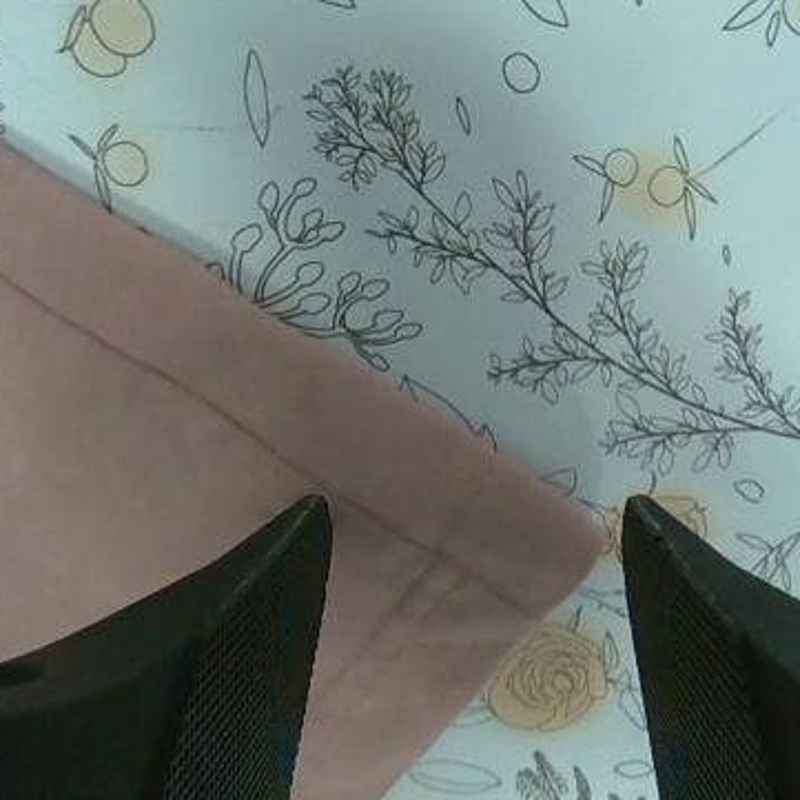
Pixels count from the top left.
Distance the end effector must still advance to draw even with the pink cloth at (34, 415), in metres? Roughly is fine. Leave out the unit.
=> 0.01
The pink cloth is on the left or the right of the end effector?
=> left
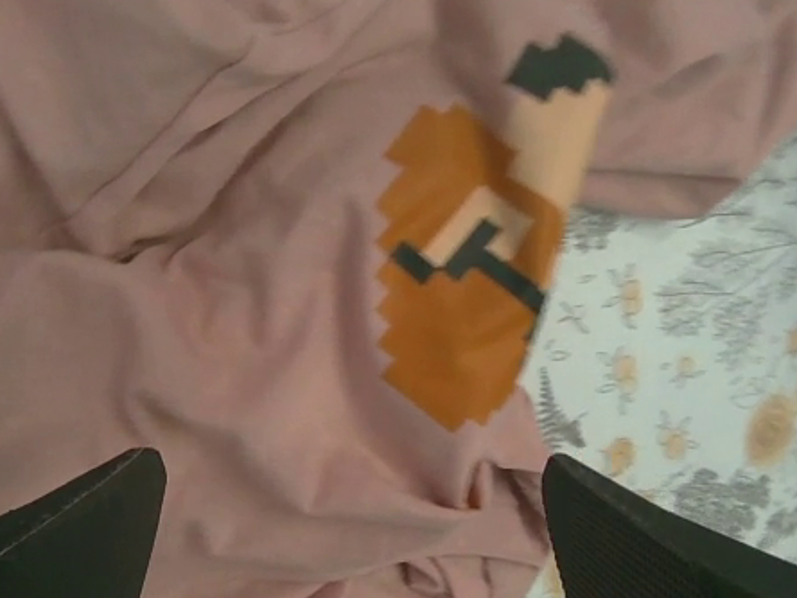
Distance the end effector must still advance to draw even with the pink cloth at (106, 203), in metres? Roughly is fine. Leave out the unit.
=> 0.07
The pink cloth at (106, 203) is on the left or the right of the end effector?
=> left
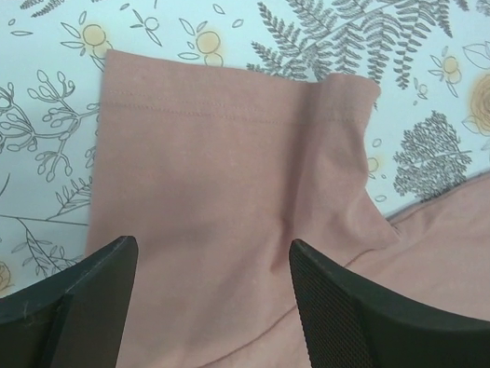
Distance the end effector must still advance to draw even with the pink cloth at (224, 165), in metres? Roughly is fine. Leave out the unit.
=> 0.06
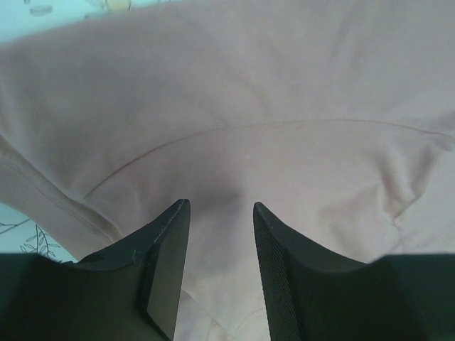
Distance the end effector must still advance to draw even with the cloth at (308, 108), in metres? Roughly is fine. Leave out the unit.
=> 0.05
